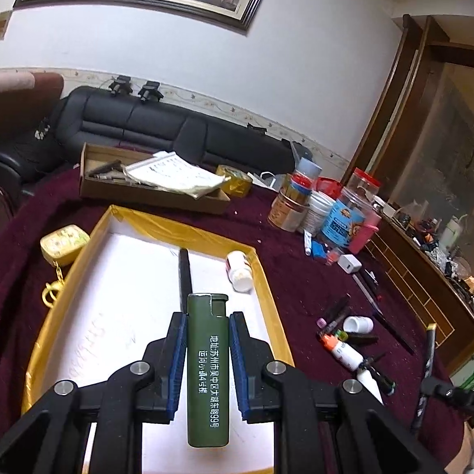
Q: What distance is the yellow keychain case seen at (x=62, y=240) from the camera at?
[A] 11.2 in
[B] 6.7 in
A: [A]
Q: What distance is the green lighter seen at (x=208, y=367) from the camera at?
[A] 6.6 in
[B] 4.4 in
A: [B]
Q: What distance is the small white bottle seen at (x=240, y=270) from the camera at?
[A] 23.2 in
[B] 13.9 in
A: [B]
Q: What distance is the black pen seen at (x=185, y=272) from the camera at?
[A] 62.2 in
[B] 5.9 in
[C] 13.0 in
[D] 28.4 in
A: [C]
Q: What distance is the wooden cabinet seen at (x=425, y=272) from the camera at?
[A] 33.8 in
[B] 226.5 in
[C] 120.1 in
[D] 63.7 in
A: [A]
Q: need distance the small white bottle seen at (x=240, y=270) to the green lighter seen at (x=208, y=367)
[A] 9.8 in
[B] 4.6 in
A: [A]
